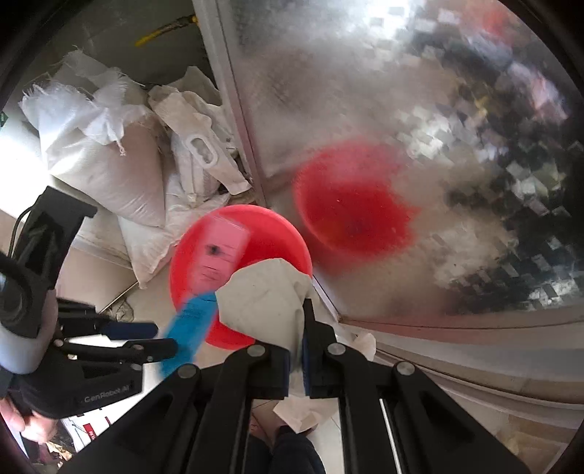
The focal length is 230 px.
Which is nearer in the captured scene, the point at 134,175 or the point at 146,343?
the point at 146,343

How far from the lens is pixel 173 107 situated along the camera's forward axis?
0.266 m

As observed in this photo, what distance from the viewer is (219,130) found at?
33.4cm

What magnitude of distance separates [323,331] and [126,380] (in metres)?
0.118

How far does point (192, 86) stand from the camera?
26.1 centimetres

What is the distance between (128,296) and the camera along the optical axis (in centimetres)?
53.3

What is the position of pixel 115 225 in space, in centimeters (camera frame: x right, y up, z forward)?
(-42.2, 5.3, 40.0)

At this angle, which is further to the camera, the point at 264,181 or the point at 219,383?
the point at 264,181

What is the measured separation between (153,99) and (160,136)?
0.374 ft

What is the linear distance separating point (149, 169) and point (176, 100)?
0.153 metres

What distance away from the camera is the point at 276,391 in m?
0.065

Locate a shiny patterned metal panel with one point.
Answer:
[401,109]

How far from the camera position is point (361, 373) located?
0.210 feet

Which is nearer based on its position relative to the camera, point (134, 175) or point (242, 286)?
point (242, 286)

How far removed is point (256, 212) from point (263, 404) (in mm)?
474

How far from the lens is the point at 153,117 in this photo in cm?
26.6

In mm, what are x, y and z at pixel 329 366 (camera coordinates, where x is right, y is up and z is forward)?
(13, -44, 74)

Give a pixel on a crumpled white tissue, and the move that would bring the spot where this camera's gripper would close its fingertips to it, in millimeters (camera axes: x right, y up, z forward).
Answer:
[263, 298], offset (-16, 11, -21)

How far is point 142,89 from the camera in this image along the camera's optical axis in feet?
0.735
